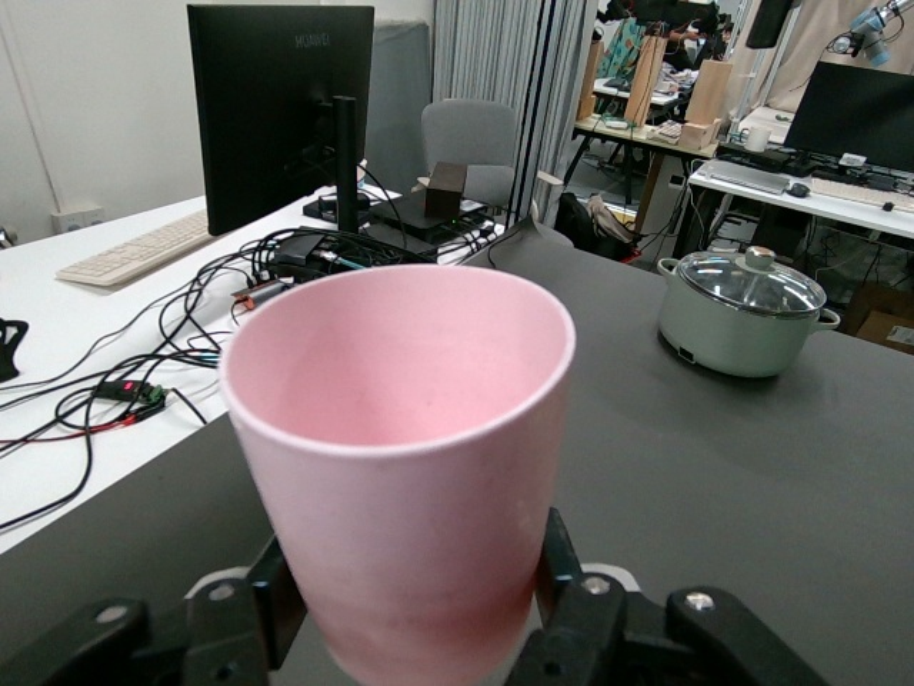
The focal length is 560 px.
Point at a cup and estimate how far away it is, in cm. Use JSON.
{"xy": [406, 459], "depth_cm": 8.0}
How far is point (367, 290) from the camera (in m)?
0.138
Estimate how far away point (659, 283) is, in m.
1.233
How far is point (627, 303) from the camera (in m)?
1.135
